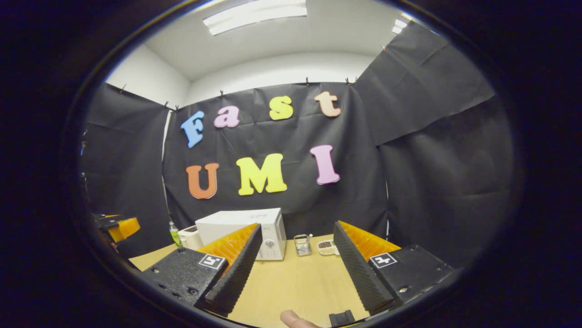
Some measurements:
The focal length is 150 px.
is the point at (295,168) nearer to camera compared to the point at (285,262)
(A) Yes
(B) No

B

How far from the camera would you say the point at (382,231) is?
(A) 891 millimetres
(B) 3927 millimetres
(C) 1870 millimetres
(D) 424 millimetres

A

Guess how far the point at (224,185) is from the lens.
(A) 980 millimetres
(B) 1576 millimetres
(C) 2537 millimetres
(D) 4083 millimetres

A

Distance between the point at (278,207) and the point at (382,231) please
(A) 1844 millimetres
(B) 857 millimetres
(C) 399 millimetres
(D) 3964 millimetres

B

